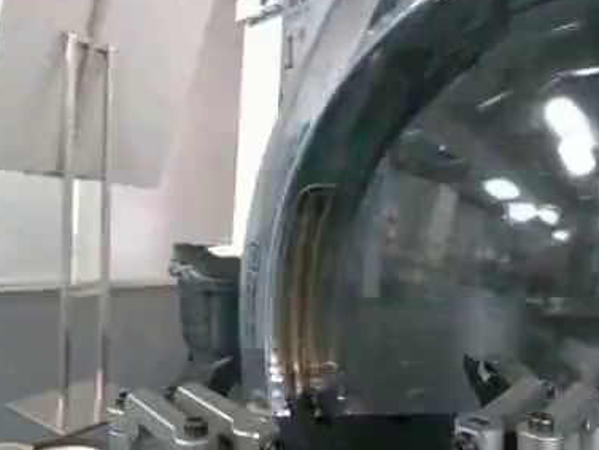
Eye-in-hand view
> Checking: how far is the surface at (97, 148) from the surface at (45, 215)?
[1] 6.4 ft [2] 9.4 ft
1
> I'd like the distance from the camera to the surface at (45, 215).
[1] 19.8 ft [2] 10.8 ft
2
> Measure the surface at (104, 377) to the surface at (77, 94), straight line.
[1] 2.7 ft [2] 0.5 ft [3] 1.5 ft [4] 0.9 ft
1
